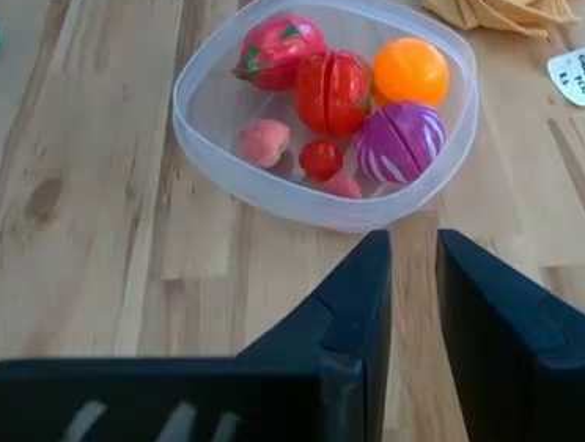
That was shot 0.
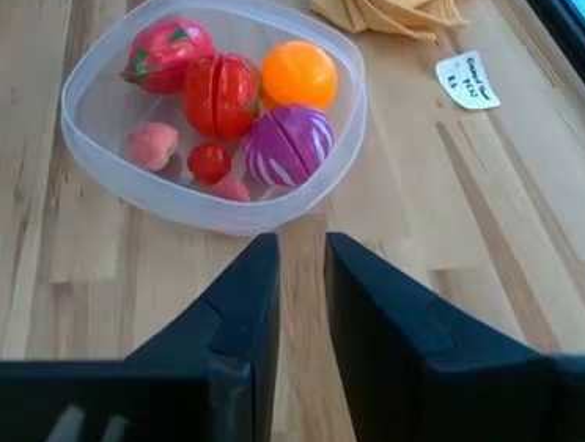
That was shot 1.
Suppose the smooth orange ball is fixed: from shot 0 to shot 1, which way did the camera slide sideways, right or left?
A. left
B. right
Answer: B
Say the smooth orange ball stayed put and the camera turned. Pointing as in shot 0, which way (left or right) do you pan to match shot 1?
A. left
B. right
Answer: B
